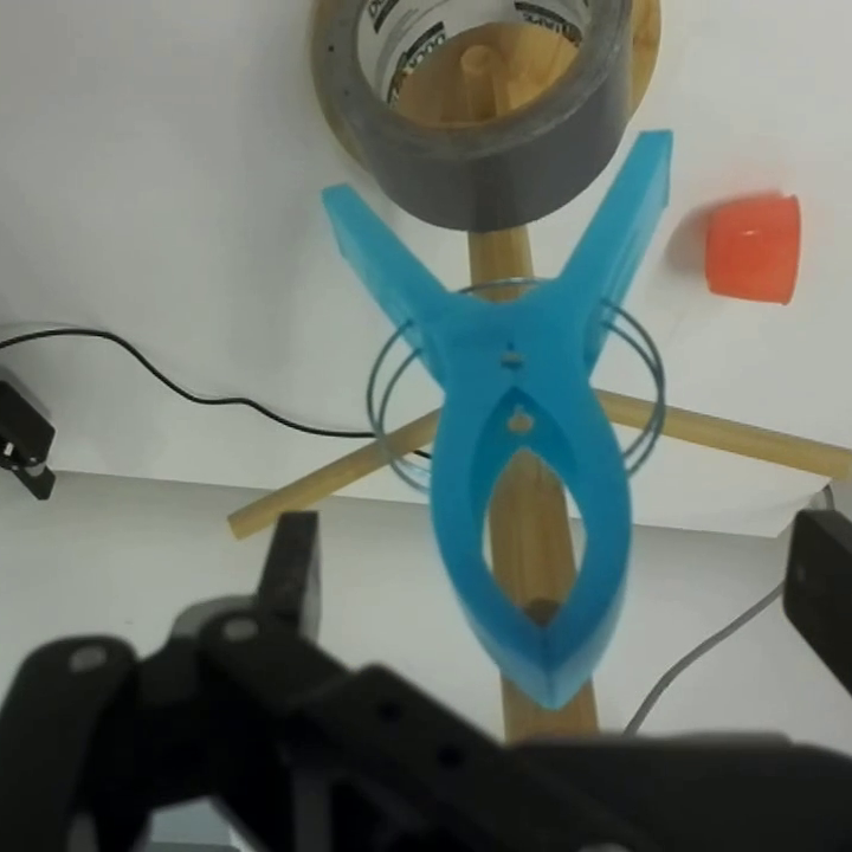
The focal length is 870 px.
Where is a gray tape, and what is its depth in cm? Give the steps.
Location: (477, 179)
Opposite edges: (339, 115), (627, 115)
Size in the image = 627 - 339 = 288 px
Physical size ≈ 9.8 cm
Depth = focal length × physical size / size in the image = 870 × 9.8 / 288 = 29.6 cm
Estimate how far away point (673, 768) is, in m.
0.09
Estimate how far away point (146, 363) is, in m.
0.60
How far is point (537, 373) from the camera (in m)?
0.17
